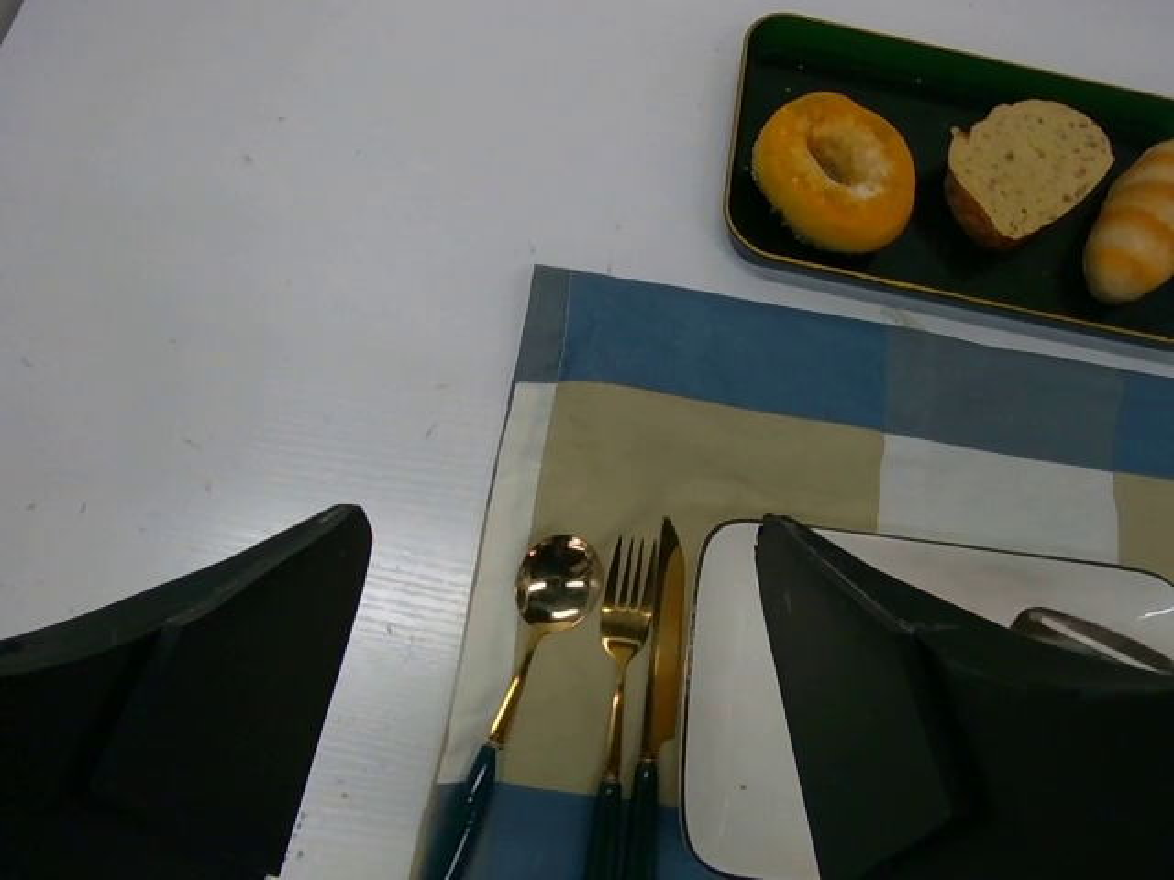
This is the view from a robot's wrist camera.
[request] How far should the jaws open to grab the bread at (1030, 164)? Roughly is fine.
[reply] 8 centimeters
